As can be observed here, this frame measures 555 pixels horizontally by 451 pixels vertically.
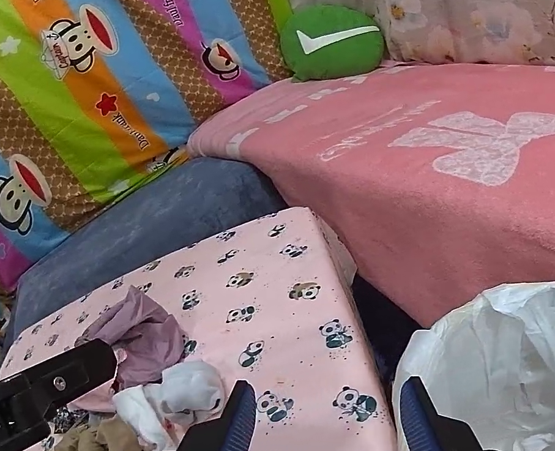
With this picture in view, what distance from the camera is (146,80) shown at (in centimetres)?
102.2

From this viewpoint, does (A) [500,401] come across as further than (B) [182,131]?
No

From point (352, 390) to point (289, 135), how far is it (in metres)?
0.58

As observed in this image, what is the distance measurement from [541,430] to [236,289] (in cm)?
40.8

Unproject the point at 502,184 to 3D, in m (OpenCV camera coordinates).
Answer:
(0.242, -0.055, 0.364)

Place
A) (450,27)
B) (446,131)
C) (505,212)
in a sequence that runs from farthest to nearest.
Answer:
(450,27) → (446,131) → (505,212)

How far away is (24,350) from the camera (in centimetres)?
57.1

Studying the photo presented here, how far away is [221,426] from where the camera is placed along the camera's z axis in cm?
9.1

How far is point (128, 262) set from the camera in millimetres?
759

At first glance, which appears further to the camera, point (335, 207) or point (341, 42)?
point (341, 42)

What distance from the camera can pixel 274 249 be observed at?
1.626 feet

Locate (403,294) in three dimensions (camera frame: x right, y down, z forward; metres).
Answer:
(0.187, 0.100, 0.536)

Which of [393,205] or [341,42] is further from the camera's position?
[341,42]

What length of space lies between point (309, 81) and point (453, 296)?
1.01 m

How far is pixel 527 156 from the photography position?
395 millimetres

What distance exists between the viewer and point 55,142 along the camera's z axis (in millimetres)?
916

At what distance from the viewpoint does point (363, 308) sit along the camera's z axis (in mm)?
652

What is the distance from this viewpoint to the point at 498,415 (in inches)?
12.91

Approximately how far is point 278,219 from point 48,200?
770 mm

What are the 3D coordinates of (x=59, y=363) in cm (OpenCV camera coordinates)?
(-8.5, 4.7, 12.0)

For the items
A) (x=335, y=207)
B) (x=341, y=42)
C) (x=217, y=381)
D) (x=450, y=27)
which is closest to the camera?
(x=217, y=381)

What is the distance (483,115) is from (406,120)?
0.443 feet

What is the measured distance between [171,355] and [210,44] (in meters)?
1.02
